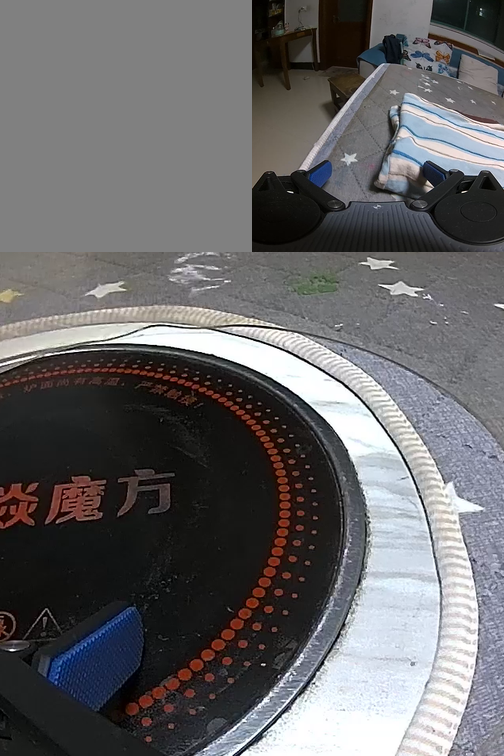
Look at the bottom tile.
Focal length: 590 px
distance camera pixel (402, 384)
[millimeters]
248 mm
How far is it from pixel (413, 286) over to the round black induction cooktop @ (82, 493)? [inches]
9.3 in
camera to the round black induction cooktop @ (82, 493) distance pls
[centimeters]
20.8 cm
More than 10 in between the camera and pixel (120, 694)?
nope
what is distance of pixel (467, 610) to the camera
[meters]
0.158 m
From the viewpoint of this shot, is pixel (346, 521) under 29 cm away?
yep
